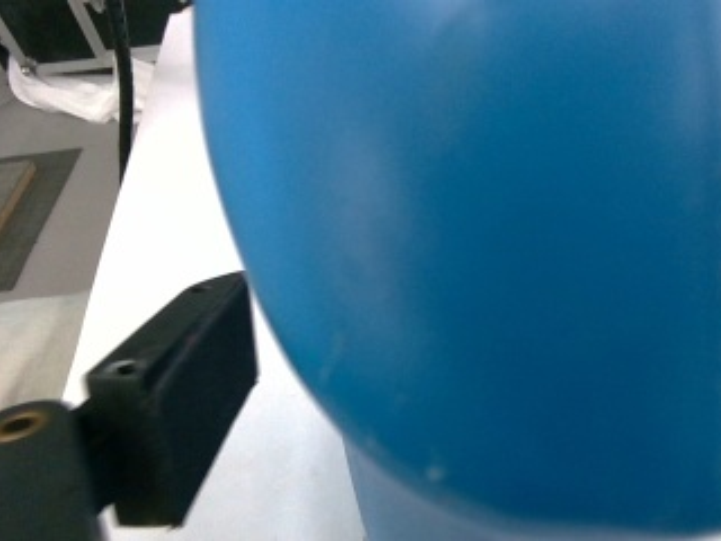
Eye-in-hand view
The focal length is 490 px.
For this image, determine the depth of point (48, 276).
approximately 125.2 cm

Camera distance of point (303, 479)?
approximately 16.8 cm

please estimate depth for point (118, 289)
approximately 24.2 cm

how about point (21, 355), is it farther than 20 cm from the camera
(yes/no)
yes

distance camera point (88, 174)
approximately 153.5 cm

Find out if point (140, 226) is farther than 70 cm from the camera
(yes/no)
no

